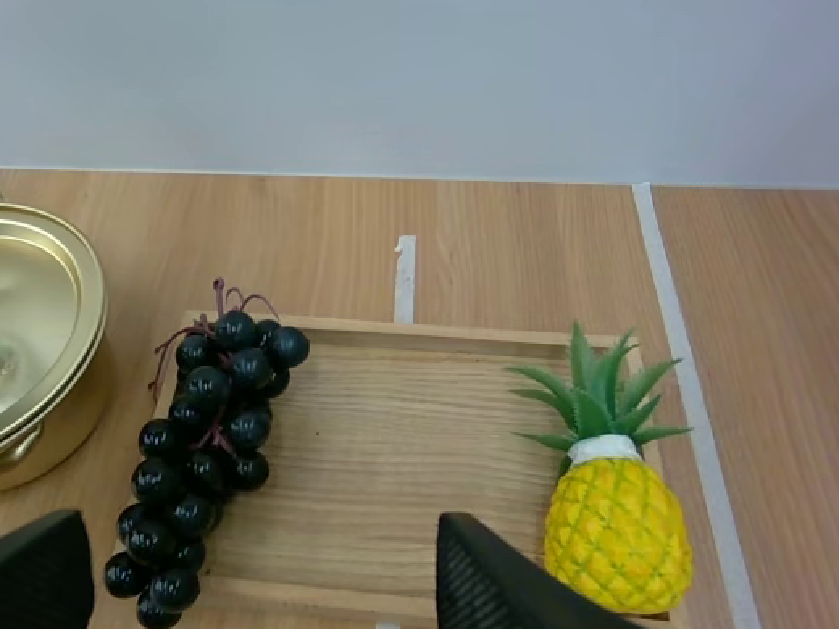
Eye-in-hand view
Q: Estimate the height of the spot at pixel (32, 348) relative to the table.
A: ~7.1 cm
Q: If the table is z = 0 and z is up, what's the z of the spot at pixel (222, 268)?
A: ~0.0 cm
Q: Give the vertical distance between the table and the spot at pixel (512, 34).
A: ~10.9 cm
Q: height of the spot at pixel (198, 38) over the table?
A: ~10.7 cm
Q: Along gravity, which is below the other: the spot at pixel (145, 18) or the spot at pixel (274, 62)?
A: The spot at pixel (274, 62)
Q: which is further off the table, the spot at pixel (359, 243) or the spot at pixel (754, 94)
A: The spot at pixel (754, 94)
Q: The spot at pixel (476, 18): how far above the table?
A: ~11.9 cm
